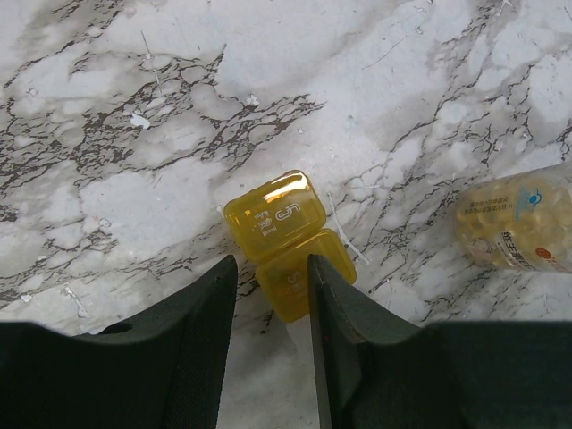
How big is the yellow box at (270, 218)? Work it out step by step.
Real size ≈ 4.0 cm
Opposite edges: (234, 237), (316, 196)
Size in pixels = √((316 - 234)² + (237 - 196)²) = 92 px
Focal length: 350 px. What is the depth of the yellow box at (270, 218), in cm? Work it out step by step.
Depth = focal length · real size / size in pixels = 350 · 4.0 / 92 = 15.2 cm
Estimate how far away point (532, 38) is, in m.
0.226
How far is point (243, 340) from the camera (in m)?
0.167
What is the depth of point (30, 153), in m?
0.152
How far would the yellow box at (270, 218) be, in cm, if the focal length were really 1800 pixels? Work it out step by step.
Depth = focal length · real size / size in pixels = 1800 · 4.0 / 92 = 78.3 cm
